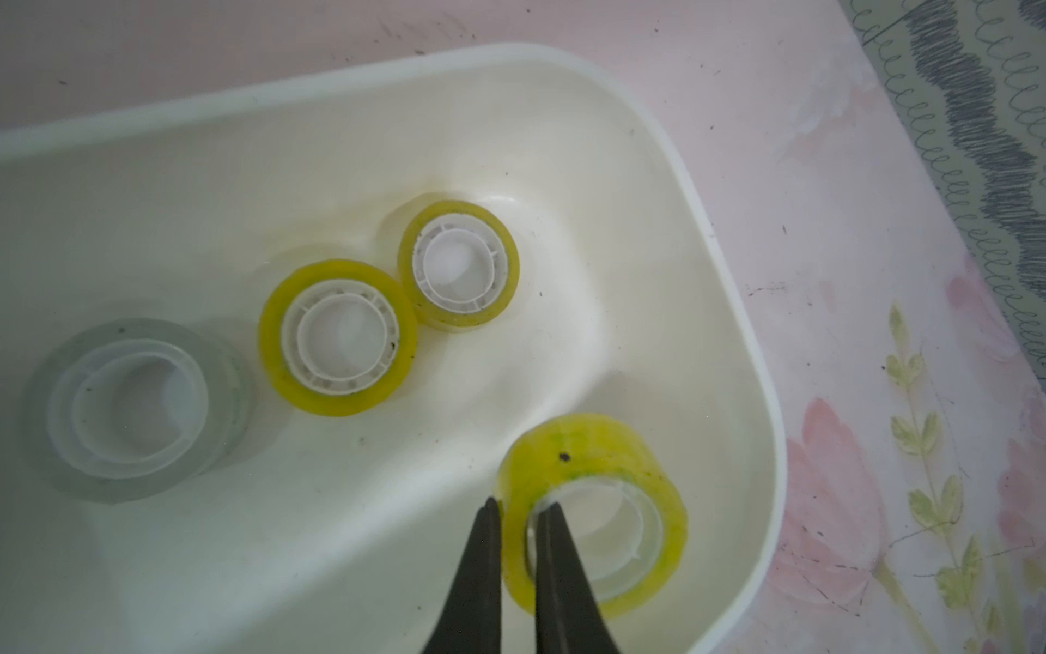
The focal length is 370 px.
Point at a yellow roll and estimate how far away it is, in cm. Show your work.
Pixel: (459, 298)
Edge pixels: (434, 203), (483, 323)
Apparent span = √((483 − 434)² + (323 − 203)²) = 130 px
Actual span ≈ 4.8 cm
Distance = focal length × actual span ÷ apparent span = 370 × 4.8 ÷ 130 = 13.7 cm
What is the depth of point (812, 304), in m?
0.221
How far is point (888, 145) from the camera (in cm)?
26.6
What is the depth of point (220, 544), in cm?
11.7
